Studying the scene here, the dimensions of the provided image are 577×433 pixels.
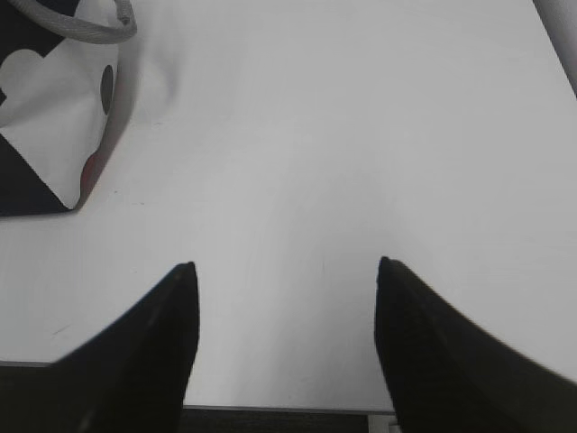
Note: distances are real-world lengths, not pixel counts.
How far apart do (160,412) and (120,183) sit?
359 millimetres

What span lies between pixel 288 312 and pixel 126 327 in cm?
27.0

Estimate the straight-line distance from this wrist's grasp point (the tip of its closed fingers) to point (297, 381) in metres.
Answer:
0.224

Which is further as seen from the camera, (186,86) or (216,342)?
(186,86)

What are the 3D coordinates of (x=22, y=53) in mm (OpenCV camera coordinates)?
(-197, -108, 328)

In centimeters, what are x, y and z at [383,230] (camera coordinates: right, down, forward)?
(8.1, 2.6, 38.4)

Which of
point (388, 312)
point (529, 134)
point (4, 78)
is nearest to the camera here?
point (388, 312)

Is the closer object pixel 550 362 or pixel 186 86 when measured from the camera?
pixel 550 362

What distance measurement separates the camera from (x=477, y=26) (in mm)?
535

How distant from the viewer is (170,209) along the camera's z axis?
400 millimetres

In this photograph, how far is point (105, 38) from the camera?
352mm

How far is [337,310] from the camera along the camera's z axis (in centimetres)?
34.6

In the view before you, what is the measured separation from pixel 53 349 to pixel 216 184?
18.5cm

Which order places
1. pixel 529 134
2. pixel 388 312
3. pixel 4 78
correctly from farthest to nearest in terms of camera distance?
pixel 529 134
pixel 4 78
pixel 388 312

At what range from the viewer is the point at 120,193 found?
1.346 ft

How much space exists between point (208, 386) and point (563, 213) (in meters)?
0.330

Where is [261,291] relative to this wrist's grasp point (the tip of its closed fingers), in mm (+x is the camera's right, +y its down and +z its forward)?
(-23, 48, 235)

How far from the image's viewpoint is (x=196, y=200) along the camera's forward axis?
0.405m

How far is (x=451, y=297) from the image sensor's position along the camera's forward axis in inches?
13.79

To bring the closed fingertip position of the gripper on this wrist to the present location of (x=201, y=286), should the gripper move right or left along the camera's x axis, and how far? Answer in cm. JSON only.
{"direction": "left", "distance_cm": 7.1}

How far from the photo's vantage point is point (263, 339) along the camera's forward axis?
33.5 cm

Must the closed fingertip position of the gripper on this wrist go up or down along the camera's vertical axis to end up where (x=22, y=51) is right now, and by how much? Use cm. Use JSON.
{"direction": "up", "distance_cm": 13.5}

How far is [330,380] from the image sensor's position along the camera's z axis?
31.9 cm

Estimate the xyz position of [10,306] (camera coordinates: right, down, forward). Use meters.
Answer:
(-0.221, 0.084, 0.352)

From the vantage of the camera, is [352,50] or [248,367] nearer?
[248,367]

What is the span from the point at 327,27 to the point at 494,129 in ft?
0.756

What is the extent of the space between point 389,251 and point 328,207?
6.5 centimetres
